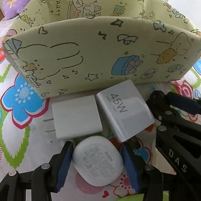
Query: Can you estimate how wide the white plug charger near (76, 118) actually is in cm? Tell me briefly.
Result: Just about 4.5 cm.
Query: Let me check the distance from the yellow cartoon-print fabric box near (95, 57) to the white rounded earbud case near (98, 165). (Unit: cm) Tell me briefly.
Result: About 9.1 cm.
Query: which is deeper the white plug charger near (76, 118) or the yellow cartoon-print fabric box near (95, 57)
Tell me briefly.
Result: The white plug charger is deeper.
